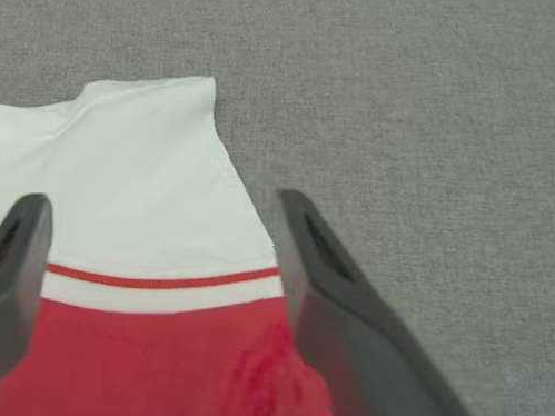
### Is the spot at (x=494, y=364) more than 0.1 m from where the picture was taken?
Yes

### Which is the far one, the spot at (x=506, y=215) or the spot at (x=9, y=350)?
The spot at (x=506, y=215)

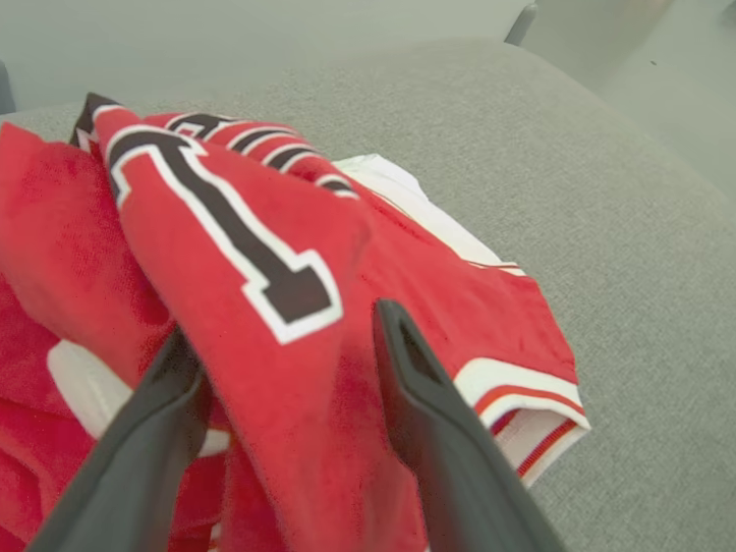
### Is the spot at (x=488, y=359) more than 0.091 m from where the picture was taken?
Yes

### Which is the far one, the spot at (x=671, y=176) or the spot at (x=411, y=166)?
The spot at (x=671, y=176)

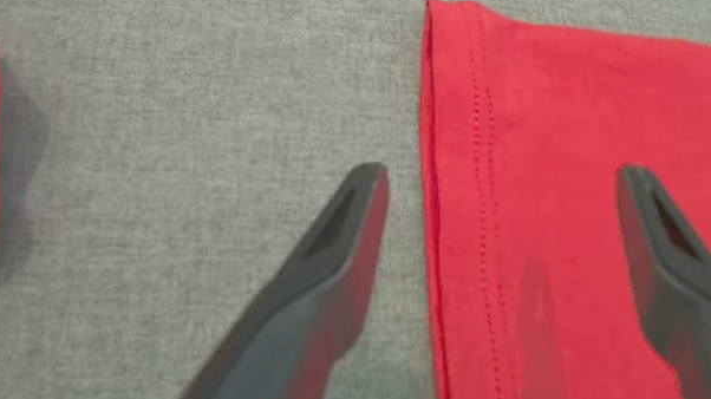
### Is the spot at (x=323, y=23) more than 0.1 m from where the picture was taken?
Yes

### Which is the far one, the spot at (x=673, y=14) or the spot at (x=103, y=307)?
The spot at (x=673, y=14)

